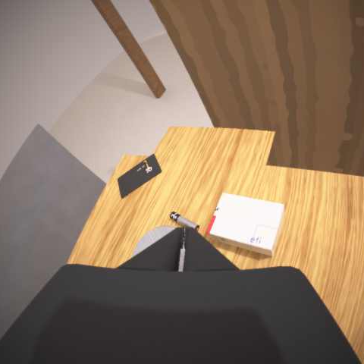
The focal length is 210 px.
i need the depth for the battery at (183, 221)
I'd say 26.6 cm.
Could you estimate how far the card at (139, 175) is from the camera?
Depth: 36.7 cm.
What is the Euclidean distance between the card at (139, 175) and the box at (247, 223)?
~21.9 cm
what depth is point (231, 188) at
Close to 27.4 cm.
